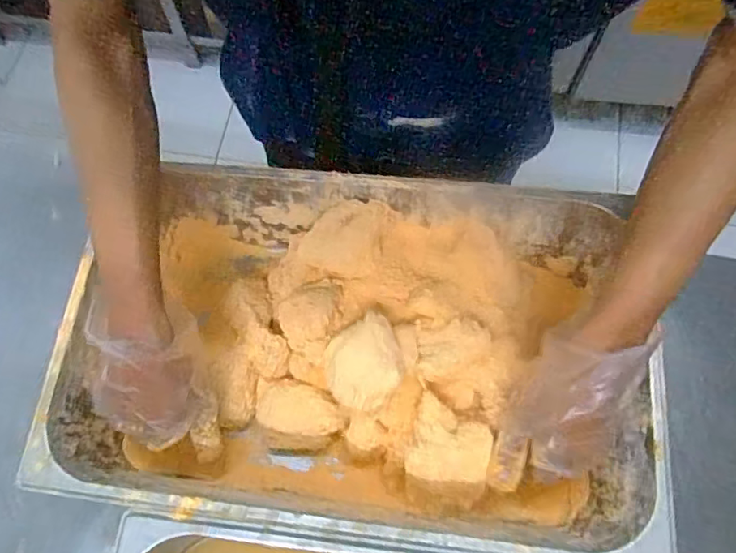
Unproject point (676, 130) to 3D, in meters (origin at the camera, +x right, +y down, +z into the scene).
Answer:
(0.235, -0.111, 0.437)

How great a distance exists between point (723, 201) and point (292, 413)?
41.8 cm

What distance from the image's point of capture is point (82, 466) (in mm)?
486

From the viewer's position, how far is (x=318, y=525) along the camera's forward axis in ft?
1.396

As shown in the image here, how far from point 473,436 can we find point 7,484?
1.699ft

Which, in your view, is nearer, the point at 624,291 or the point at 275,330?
the point at 624,291

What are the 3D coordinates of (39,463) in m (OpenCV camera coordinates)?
(-0.281, 0.160, 0.448)

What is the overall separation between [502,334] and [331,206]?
217 millimetres

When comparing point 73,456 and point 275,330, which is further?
point 275,330

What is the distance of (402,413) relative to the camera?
0.539m

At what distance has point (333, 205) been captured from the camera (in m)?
0.565

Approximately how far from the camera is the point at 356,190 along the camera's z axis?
54.9 centimetres

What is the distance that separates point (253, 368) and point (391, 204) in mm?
228

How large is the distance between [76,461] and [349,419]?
0.855 feet

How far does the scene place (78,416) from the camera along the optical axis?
510 millimetres

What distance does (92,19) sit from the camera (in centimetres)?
41.4

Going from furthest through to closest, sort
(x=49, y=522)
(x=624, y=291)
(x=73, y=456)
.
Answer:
(x=49, y=522)
(x=73, y=456)
(x=624, y=291)

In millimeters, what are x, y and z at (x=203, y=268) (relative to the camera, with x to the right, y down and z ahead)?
(-201, -9, 654)

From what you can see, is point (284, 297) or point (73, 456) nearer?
point (73, 456)

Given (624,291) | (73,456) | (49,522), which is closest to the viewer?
(624,291)

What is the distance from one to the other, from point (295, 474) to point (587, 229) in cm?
38.9

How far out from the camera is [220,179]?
55.7 cm

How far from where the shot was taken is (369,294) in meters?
0.570
